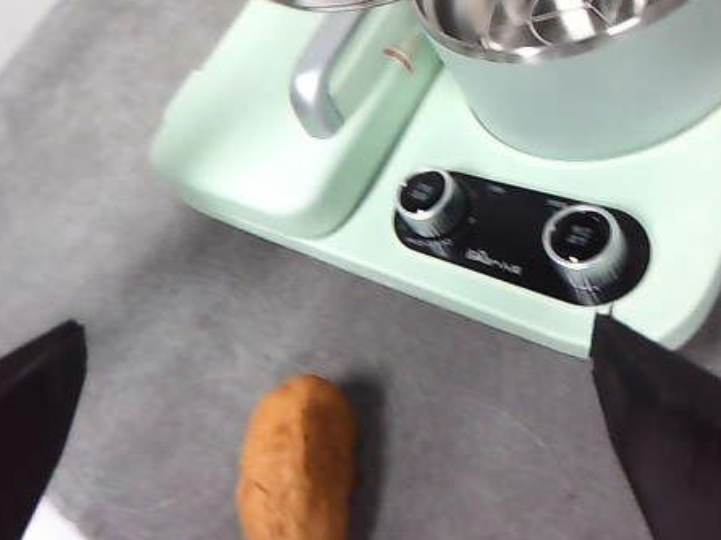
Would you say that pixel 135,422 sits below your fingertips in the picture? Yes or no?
Yes.
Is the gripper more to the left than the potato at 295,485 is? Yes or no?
No
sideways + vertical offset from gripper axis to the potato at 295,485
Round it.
Go 2 cm to the left and 20 cm down.
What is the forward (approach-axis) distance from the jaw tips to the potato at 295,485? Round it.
Still 17 cm.
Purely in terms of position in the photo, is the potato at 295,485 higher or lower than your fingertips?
In the photo, the potato at 295,485 appears lower than the fingertips.
